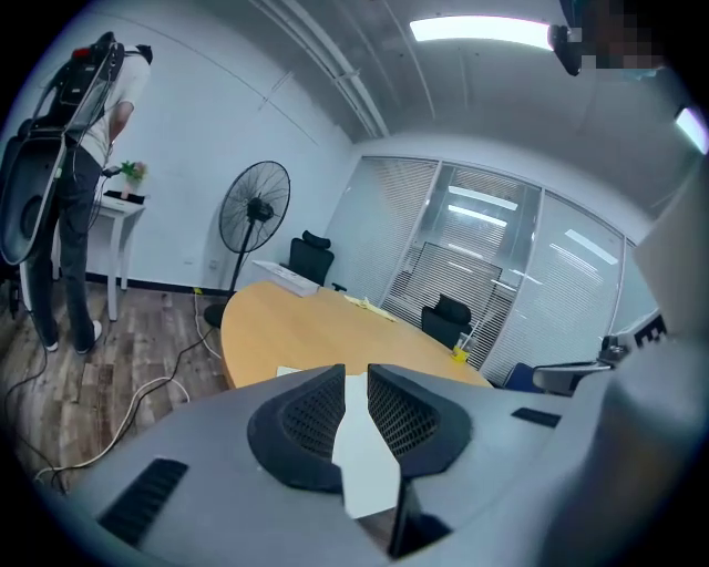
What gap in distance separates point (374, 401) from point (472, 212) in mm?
1810

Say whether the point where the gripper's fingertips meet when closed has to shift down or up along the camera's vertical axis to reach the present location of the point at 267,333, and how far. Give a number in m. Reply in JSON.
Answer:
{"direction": "down", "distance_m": 0.050}

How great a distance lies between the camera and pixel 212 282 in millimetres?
1445

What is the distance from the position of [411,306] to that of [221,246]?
6.490ft

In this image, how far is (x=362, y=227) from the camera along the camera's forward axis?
1858 millimetres

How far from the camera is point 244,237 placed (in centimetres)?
125.9

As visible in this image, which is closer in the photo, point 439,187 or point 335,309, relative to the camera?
point 335,309

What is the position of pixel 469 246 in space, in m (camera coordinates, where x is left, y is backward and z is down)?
(-1.032, -1.326, -0.327)

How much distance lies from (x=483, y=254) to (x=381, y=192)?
1272mm

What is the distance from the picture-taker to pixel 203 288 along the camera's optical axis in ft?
4.535

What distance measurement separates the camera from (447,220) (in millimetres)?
1441

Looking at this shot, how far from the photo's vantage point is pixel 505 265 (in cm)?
114.8

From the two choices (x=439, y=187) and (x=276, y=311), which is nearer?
(x=276, y=311)

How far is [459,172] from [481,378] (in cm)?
186.4

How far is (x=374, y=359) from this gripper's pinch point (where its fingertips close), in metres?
0.329

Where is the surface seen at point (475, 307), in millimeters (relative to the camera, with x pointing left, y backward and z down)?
(-1036, -1246, 214)

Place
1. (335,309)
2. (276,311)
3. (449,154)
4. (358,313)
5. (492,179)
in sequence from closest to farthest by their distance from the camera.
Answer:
(276,311) < (335,309) < (358,313) < (492,179) < (449,154)

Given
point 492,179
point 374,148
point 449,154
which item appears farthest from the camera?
point 374,148

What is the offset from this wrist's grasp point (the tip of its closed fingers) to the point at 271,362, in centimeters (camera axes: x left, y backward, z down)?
(14.2, -12.8, 7.6)

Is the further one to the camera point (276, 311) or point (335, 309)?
point (335, 309)

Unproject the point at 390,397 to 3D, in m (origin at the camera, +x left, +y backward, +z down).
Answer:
(-0.019, -0.079, 0.062)

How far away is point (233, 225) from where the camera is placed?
1.175m

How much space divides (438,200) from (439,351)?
147.2 cm

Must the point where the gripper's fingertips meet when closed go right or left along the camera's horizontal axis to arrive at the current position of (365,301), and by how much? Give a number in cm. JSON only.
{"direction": "right", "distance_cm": 4.7}

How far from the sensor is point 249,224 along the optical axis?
3.972 feet

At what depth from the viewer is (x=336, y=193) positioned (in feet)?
7.037

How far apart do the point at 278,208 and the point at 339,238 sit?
850 millimetres
